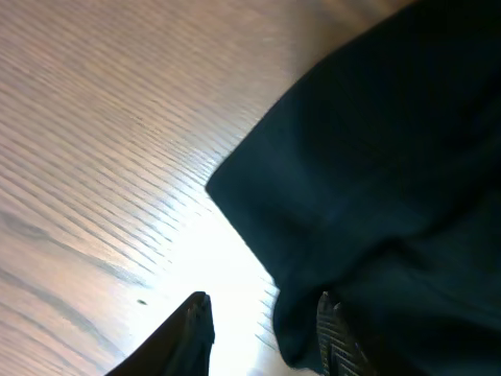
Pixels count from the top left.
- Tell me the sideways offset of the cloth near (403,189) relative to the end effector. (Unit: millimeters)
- Roughly 74 millimeters right for the cloth near (403,189).
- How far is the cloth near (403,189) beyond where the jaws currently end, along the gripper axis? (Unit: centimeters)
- The cloth near (403,189) is 9.1 centimeters ahead.
